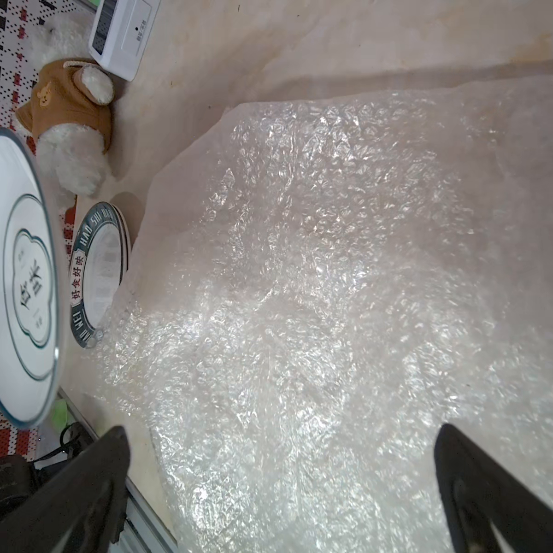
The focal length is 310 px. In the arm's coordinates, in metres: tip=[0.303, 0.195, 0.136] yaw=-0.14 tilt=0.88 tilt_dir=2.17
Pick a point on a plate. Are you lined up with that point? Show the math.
Plate: pixel (15, 237)
Going straight down, the gripper lands at: (400, 386)
Error right in the picture ≈ -0.214 m
Error up in the picture ≈ 0.089 m
Picture right, in the arm's axes = (cos(yaw), sin(yaw)) = (cos(-0.14), sin(-0.14)) = (0.990, -0.140)
Picture up, in the arm's axes = (-sin(yaw), cos(yaw)) = (0.140, 0.990)
Move = error right × picture right + error up × picture up = -0.214 × (0.990, -0.140) + 0.089 × (0.140, 0.990) = (-0.199, 0.118) m
Target = tip + move = (0.303, 0.195) + (-0.199, 0.118) = (0.104, 0.313) m
Distance to move = √((-0.199)² + 0.118²) = 0.231 m
Lined up (within 0.02 m)? 0.231 ≥ 0.02, so no
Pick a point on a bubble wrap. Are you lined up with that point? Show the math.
Bubble wrap: pixel (412, 260)
Going straight down, the gripper lands at: (400, 386)
Error right in the picture ≈ 0.010 m
Error up in the picture ≈ 0.070 m
Picture right, in the arm's axes = (cos(yaw), sin(yaw)) = (cos(-0.14), sin(-0.14)) = (0.990, -0.140)
Picture up, in the arm's axes = (-sin(yaw), cos(yaw)) = (0.140, 0.990)
Move = error right × picture right + error up × picture up = 0.010 × (0.990, -0.140) + 0.070 × (0.140, 0.990) = (0.020, 0.068) m
Target = tip + move = (0.303, 0.195) + (0.020, 0.068) = (0.323, 0.263) m
Distance to move = √(0.020² + 0.068²) = 0.071 m
Lined up (within 0.02 m)? 0.071 ≥ 0.02, so no
